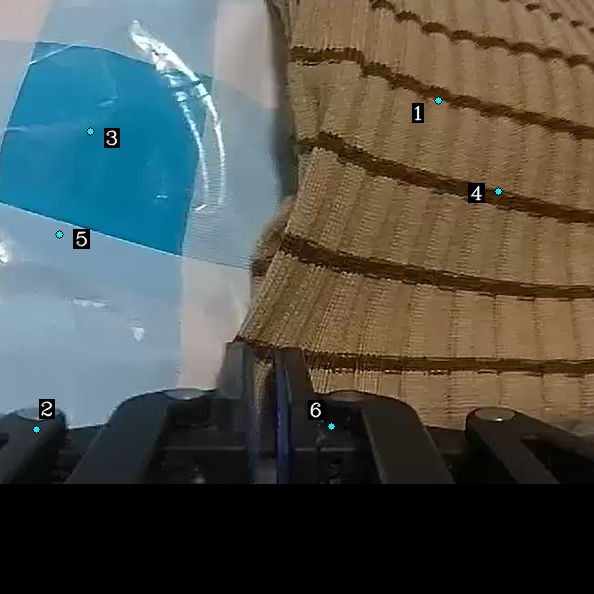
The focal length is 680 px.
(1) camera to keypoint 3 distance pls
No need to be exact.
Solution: 18 cm
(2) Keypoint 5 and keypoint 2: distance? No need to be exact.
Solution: 8 cm
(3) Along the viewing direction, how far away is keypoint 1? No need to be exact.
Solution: 19 cm
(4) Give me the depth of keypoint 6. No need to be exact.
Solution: 11 cm
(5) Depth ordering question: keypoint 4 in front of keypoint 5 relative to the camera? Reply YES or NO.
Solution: NO
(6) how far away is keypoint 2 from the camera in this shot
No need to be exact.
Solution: 9 cm
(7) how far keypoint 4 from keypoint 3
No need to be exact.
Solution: 12 cm
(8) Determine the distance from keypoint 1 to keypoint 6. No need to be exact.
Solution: 11 cm
